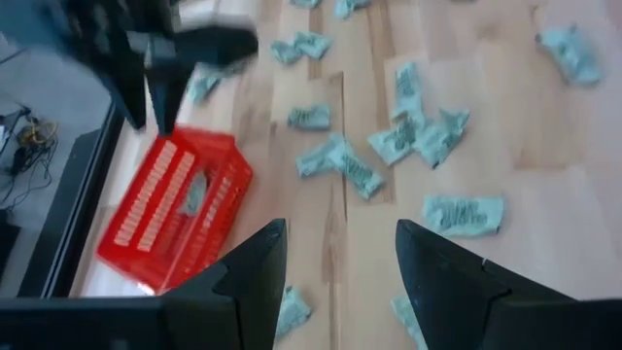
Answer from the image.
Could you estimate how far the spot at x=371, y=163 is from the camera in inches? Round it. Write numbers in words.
eleven inches

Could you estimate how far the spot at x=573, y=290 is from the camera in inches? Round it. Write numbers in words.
eight inches

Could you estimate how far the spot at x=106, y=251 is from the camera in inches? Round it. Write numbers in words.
twelve inches

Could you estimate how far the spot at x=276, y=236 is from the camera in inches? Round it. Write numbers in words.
three inches

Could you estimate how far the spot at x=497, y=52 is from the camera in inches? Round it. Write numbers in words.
eleven inches

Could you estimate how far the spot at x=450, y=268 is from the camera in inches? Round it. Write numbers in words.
three inches

